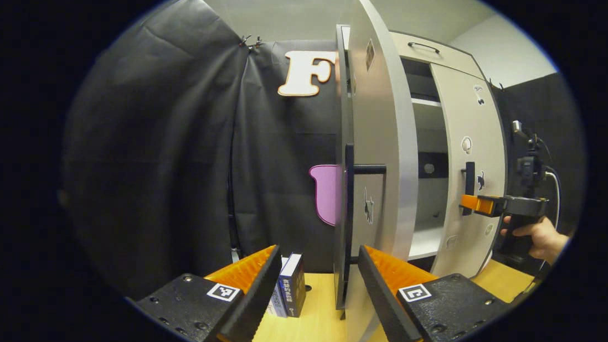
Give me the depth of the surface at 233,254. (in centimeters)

65.8 cm

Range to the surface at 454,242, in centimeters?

29.6 cm

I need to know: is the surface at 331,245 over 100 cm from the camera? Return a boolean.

false

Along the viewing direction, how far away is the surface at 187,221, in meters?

0.462 m

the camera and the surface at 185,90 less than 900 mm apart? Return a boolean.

true

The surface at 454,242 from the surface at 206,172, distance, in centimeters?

79.3 cm

